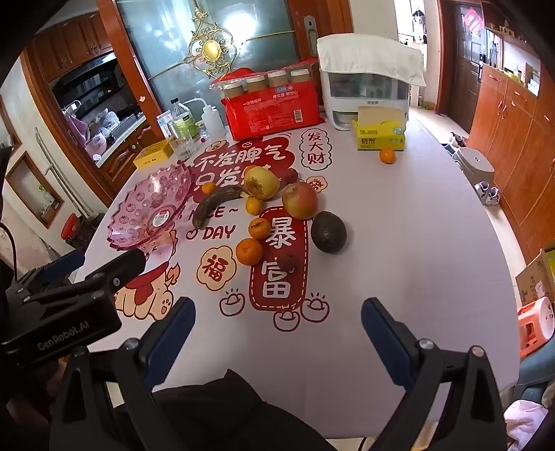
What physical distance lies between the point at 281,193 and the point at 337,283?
0.232 meters

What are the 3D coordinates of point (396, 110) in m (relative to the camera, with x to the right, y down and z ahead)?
(0.318, -0.344, 0.429)

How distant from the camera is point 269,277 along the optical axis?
344mm

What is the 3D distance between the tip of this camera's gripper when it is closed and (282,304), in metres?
0.195

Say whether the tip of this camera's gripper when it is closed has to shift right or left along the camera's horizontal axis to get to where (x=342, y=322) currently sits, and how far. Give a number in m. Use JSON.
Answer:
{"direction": "right", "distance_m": 0.090}

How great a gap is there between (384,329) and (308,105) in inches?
25.48

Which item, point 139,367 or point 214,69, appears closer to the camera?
point 139,367

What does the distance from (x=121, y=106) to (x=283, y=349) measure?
2738mm

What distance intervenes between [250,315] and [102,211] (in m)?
1.644

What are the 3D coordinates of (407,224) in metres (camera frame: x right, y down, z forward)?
(0.241, -0.027, 0.345)

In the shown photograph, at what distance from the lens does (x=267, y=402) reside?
231 millimetres

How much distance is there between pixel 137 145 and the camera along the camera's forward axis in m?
1.433

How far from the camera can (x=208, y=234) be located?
42.4cm

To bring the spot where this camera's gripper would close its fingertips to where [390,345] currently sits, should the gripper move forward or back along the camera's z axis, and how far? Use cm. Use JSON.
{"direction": "back", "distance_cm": 4.9}

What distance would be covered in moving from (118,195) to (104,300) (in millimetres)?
829

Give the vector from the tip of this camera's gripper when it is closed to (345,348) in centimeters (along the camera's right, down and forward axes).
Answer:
(9.2, 11.5, 12.8)

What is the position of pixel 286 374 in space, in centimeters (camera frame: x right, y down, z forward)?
(1.1, 18.8, 25.1)

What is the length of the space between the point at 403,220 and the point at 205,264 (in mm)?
385

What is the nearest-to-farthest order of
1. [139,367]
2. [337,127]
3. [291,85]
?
1. [139,367]
2. [291,85]
3. [337,127]

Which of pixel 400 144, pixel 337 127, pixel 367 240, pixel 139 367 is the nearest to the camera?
pixel 139 367

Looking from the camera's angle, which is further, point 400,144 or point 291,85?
point 291,85

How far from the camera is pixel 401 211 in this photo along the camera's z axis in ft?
1.194

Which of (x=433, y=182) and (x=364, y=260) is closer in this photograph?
(x=364, y=260)

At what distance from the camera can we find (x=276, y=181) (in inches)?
16.29

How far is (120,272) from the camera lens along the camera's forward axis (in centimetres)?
10.2

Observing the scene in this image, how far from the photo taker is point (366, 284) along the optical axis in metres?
0.303

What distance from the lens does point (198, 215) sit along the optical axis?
42.9 centimetres
